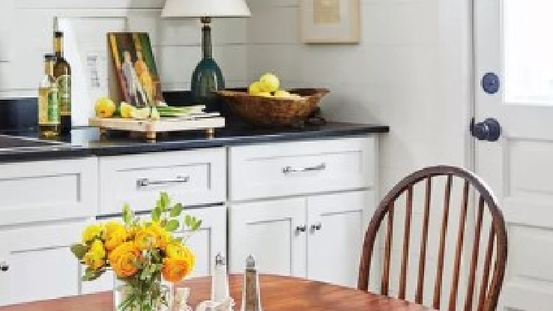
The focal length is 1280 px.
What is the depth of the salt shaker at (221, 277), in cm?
229.7
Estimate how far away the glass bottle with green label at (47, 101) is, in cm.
399.6
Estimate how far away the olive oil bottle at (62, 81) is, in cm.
405.5
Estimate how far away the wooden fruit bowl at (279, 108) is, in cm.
423.8
